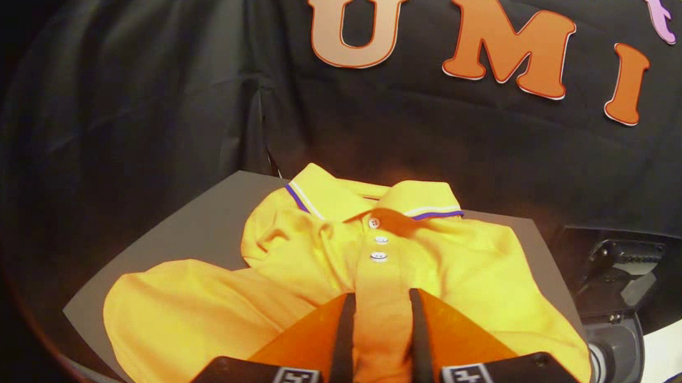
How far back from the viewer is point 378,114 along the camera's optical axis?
0.830 meters

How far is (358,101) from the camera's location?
32.73 inches

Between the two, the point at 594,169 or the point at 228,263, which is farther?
the point at 594,169

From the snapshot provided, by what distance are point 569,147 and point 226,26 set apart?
119.7cm

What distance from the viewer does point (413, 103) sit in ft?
2.508

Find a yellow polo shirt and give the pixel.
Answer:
[309, 280]

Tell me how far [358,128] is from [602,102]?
0.837 metres

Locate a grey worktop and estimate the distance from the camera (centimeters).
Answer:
(194, 227), 27.6 centimeters

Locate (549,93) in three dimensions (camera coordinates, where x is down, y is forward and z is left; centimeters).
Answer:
(-34.2, 57.2, -59.5)

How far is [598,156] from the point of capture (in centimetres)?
57.7

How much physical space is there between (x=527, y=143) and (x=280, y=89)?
2.807ft

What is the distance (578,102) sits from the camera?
537mm

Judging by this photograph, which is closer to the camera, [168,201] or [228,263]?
[228,263]

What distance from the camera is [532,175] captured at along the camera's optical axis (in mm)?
719

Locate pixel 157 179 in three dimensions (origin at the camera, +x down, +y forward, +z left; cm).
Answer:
(-4.6, 72.6, 59.5)

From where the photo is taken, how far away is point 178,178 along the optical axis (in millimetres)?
784

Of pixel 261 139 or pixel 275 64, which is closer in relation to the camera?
pixel 275 64

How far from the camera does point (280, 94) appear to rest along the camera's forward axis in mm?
908

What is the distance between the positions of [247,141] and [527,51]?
990mm
